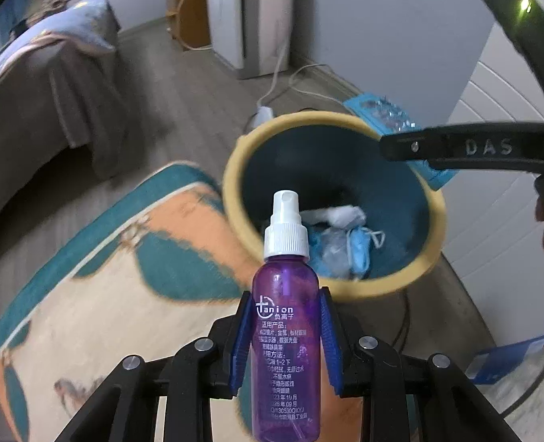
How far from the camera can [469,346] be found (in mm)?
365

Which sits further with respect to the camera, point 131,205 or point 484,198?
point 484,198

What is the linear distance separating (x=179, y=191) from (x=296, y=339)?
0.775ft

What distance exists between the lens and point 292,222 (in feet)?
0.391

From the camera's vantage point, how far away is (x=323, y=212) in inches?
16.66

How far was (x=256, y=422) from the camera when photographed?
81 mm

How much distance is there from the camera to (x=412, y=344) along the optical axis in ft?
1.276

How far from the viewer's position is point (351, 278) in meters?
0.397

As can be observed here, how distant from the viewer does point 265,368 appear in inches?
3.49

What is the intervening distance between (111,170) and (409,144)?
0.756 meters

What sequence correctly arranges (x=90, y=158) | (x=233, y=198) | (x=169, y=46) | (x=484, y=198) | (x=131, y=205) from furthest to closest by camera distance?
1. (x=169, y=46)
2. (x=90, y=158)
3. (x=484, y=198)
4. (x=131, y=205)
5. (x=233, y=198)

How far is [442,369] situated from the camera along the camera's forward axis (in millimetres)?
53

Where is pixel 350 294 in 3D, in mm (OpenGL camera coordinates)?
(65, -60, -190)

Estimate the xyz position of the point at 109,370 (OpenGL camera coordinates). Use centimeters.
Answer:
(-17.3, -14.9, -17.8)

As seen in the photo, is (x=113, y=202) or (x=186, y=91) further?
(x=186, y=91)

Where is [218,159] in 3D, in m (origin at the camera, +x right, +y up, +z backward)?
(-0.144, 0.167, -0.641)

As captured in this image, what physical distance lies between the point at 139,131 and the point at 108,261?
2.196 feet

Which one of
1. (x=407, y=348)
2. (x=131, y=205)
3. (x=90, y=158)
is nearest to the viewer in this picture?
(x=131, y=205)

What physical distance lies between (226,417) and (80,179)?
2.664ft

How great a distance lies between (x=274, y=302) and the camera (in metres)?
0.099

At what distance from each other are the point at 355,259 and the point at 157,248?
30.0 centimetres

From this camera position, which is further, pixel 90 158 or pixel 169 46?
pixel 169 46

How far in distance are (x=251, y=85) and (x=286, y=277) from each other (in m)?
0.945
